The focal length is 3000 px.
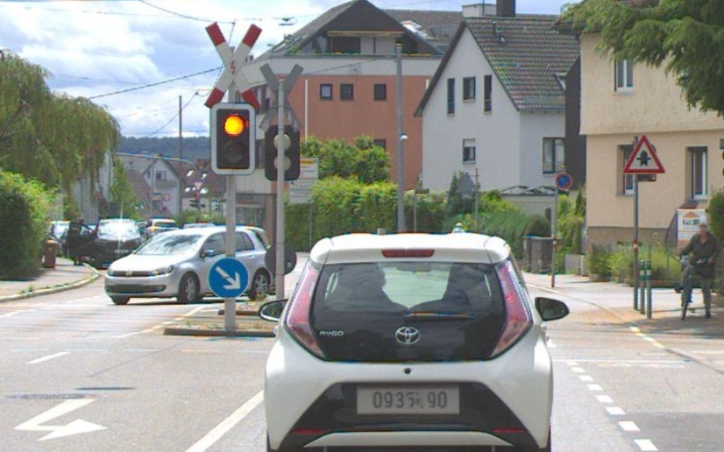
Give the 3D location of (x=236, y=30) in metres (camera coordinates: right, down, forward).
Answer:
(-1.78, -2.75, 42.65)

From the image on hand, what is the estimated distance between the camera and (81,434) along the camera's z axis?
2177 cm

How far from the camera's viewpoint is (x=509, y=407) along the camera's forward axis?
1615 centimetres

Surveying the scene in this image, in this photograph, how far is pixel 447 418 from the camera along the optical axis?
53.1 feet

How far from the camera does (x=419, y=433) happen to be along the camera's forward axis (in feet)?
52.4

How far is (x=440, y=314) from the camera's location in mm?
16351

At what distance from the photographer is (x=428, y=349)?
16171 mm

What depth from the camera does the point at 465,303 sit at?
53.7 ft

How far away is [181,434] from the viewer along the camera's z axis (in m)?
21.8

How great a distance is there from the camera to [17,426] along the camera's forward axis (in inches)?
903
